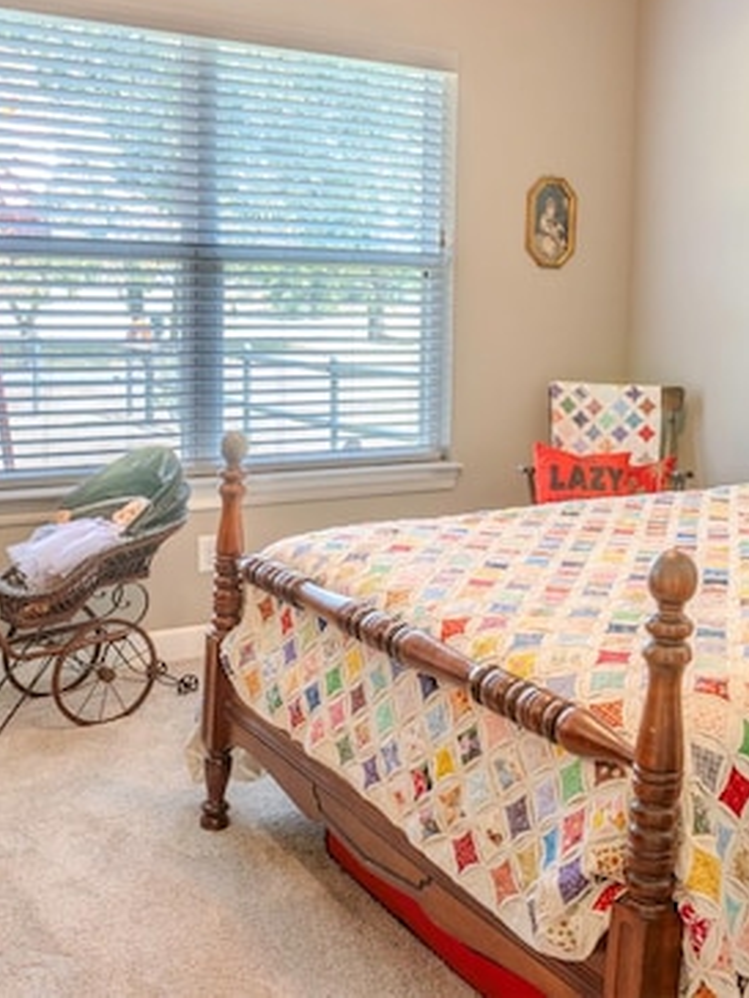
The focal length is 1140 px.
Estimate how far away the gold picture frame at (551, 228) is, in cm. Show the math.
Edges: (553, 175), (550, 269)
Real size ≈ 38.0 cm
Apparent size = √((553 − 550)² + (269 − 175)²) = 94 px
Depth = focal length × real size ÷ apparent size = 1140 × 38.0 ÷ 94 = 460.9 cm
